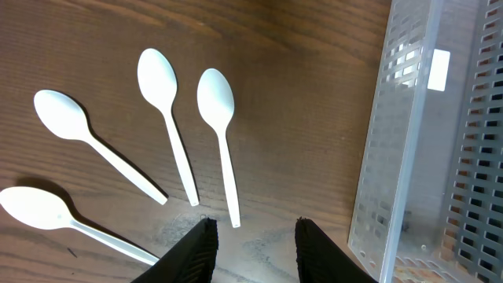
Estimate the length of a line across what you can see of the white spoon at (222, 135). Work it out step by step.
True span ≈ 16.9 cm
Edges: (209, 69), (240, 224)
Apparent span = sqrt((240 - 209)^2 + (224 - 69)^2) = 158 px
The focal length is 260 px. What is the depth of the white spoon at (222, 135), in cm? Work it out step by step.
Distance from the camera = focal length * true span / apparent span = 260 * 16.9 / 158 = 27.8 cm
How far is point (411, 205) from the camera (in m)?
0.29
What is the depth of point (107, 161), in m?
0.26
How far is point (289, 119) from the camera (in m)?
0.28
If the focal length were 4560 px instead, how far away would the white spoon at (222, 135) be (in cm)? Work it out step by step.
Distance from the camera = focal length * true span / apparent span = 4560 * 16.9 / 158 = 487.7 cm
